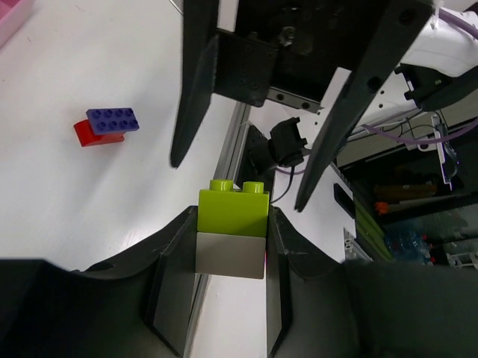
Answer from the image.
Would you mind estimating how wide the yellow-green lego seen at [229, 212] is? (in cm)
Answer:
2.0 centimeters
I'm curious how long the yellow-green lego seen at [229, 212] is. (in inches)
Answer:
Around 1.2 inches, longest side.
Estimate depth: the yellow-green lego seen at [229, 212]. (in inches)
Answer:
5.3 inches or so.
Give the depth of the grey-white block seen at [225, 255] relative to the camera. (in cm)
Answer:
13.4 centimeters.
